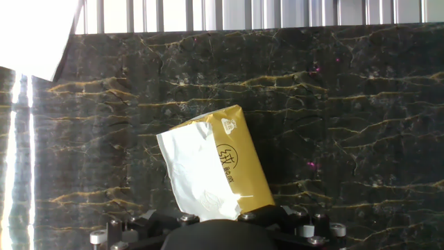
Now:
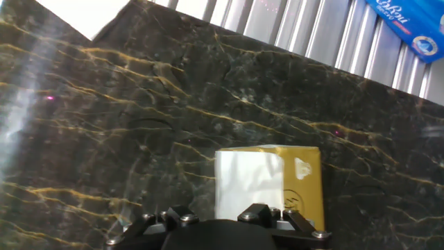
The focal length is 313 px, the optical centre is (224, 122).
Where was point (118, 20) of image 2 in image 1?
[65, 58]
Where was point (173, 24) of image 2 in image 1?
[106, 45]
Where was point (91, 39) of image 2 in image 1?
[51, 80]
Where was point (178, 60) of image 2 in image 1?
[120, 71]
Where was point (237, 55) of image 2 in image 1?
[164, 49]
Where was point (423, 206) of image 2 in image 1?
[362, 118]
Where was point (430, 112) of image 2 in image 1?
[348, 35]
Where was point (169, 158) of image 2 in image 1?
[138, 148]
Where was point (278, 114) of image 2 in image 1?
[212, 86]
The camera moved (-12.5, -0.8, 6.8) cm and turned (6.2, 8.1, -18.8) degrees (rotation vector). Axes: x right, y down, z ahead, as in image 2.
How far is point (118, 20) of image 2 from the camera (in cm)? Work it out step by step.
Match in image 1: (65, 58)
Lens distortion: small
With the camera's turn undone = (65, 58) rotated by (-6.2, -8.1, 18.8) degrees = (37, 31)
Shift in x = 37 - 118 = -81 px
Pixels from centre = 37 - 224 = -187 px
Depth = (focal length * move right - pixels from centre * move ahead) / shift = (313 * (-12.5) - (-187) * 6.8) / (-81) = (-3912.5 - (-1271.6)) / (-81) = -2640.9 / (-81) = 32.6 cm
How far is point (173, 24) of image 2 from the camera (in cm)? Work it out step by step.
Match in image 1: (106, 45)
Lens distortion: small
With the camera's turn undone = (106, 45) rotated by (-6.2, -8.1, 18.8) degrees = (85, 34)
Shift in x = 85 - 173 = -88 px
Pixels from centre = 85 - 224 = -139 px
Depth = (focal length * move right - pixels from centre * move ahead) / shift = (313 * (-12.5) - (-139) * 6.8) / (-88) = (-3912.5 - (-945.2)) / (-88) = -2967.3 / (-88) = 33.7 cm
